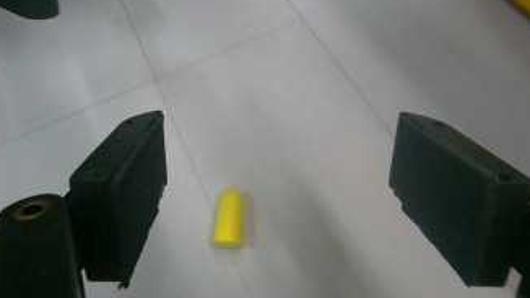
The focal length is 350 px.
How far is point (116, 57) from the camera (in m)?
0.206
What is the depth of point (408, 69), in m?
0.189
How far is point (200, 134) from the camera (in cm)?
17.9
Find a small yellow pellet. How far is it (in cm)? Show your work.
Position in the image: (228, 219)
Endpoints: (228, 188), (228, 248)
Span in pixels = 248 − 188 = 60 px
True span ≈ 2.5 cm
Distance from the camera = focal length × true span / span in pixels = 350 × 2.5 / 60 = 14.6 cm
